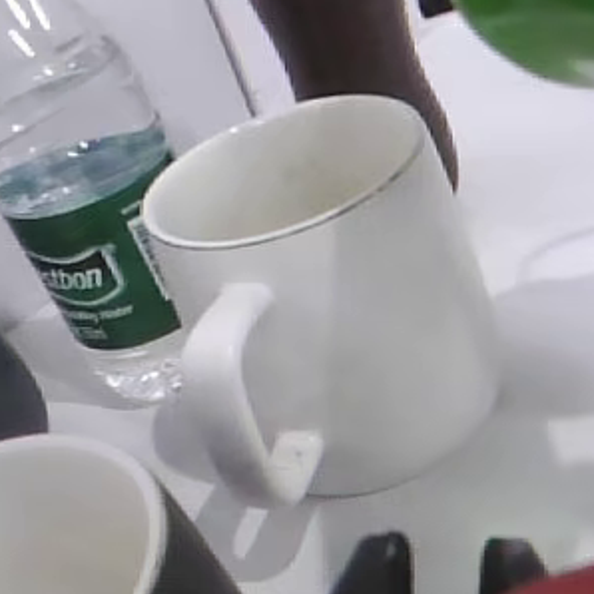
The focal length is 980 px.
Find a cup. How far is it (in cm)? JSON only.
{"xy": [315, 258], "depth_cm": 23.8}
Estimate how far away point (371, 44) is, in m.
0.361
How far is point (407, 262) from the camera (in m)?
0.252
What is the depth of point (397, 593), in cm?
10.1
